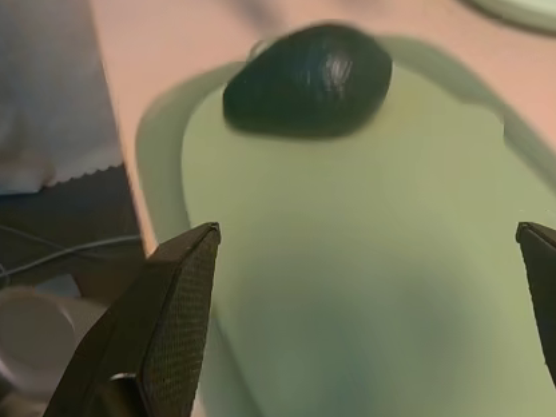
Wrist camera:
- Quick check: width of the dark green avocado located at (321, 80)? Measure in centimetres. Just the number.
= 5.4
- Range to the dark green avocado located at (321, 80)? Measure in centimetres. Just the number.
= 25.7
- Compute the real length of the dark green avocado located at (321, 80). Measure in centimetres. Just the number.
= 8.3
